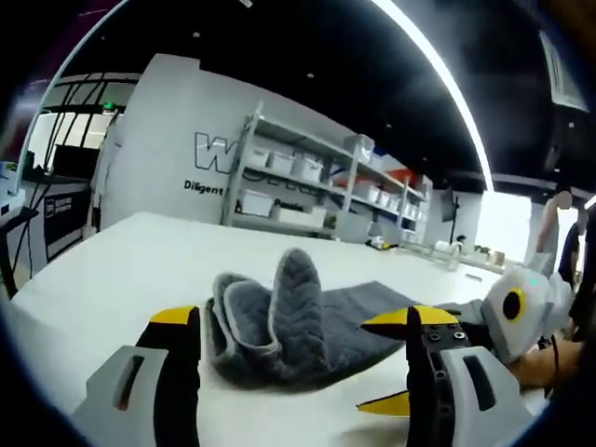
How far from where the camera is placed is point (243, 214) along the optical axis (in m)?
2.206

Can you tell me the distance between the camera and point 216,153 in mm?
2301

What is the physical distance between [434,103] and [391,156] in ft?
7.351

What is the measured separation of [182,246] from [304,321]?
417mm

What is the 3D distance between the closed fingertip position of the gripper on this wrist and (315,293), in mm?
113

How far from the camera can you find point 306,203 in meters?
3.126

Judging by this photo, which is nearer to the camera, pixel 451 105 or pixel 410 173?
pixel 451 105

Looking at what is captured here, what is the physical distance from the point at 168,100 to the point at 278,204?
2.214 metres

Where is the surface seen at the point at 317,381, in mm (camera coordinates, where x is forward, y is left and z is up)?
(146, -14, -153)

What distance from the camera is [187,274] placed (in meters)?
0.315

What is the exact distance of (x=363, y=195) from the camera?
10.211 ft

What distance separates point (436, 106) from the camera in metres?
2.021

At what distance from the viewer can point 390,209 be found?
338.4cm

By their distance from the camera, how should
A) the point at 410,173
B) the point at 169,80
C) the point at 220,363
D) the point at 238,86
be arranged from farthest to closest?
1. the point at 410,173
2. the point at 238,86
3. the point at 169,80
4. the point at 220,363

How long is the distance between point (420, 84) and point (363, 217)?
6.599 feet

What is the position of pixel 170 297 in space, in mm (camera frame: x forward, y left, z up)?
(225, 190, -108)

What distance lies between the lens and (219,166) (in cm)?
235.4

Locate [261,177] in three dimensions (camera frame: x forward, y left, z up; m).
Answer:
(2.679, 0.580, 0.636)

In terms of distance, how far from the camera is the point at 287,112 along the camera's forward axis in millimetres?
2712

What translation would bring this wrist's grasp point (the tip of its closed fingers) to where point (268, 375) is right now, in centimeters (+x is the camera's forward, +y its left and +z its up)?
(0.8, 2.7, -8.2)

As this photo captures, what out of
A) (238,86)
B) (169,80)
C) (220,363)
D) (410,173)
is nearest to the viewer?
(220,363)

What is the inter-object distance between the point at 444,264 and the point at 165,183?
2873 mm

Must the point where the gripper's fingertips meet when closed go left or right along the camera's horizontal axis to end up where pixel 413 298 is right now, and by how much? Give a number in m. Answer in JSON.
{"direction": "right", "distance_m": 0.293}

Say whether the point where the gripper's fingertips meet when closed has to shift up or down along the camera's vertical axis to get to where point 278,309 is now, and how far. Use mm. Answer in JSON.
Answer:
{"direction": "down", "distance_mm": 47}

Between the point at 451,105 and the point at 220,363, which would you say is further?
the point at 451,105

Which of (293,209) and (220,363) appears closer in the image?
(220,363)

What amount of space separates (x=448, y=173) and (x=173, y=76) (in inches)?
242.26
